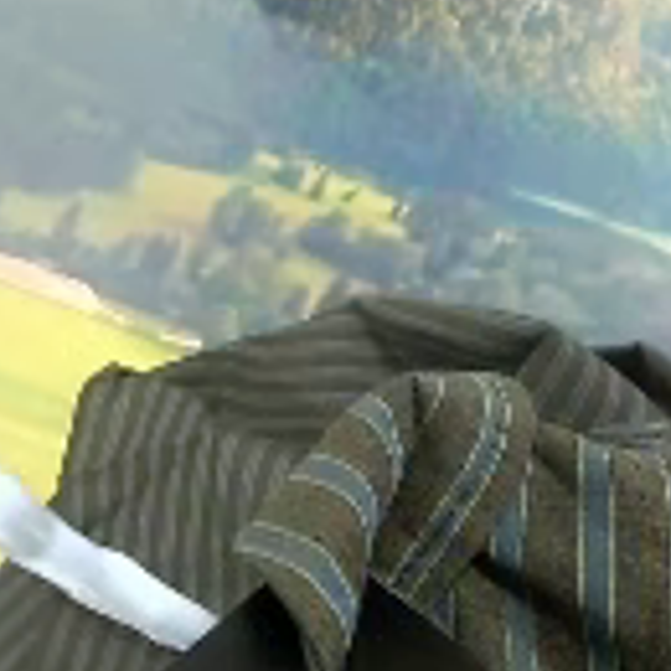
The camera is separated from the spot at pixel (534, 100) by 0.550 m.
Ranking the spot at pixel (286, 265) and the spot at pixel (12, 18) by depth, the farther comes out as the spot at pixel (12, 18).
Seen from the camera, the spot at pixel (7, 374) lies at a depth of 0.578 m.
